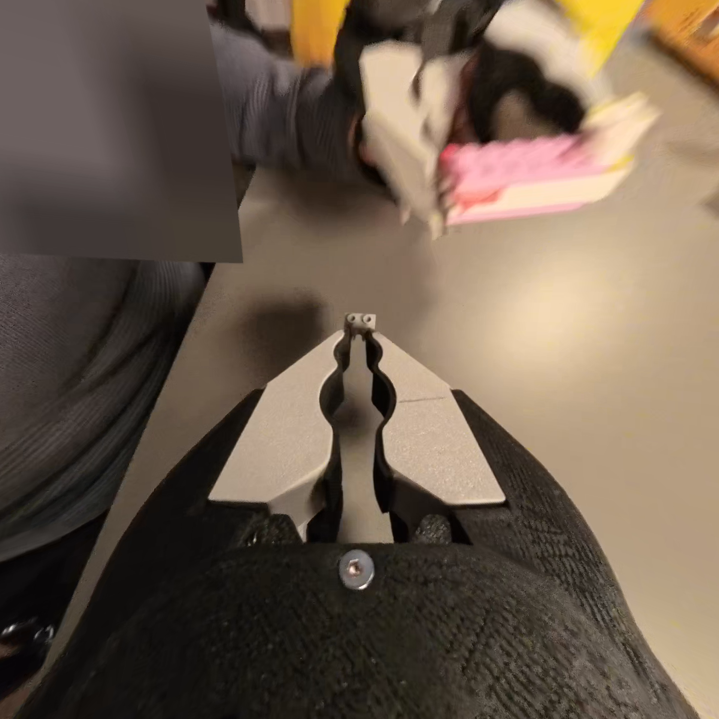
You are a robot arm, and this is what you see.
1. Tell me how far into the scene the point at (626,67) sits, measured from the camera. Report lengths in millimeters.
317 mm
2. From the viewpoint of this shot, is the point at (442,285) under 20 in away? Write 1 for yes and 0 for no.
1
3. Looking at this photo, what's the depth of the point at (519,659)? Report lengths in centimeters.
4.1 cm
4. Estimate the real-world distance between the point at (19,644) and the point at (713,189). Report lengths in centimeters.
69.0 cm
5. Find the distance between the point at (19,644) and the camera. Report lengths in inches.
10.3 in
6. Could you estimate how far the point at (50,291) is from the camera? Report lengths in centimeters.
15.2 cm
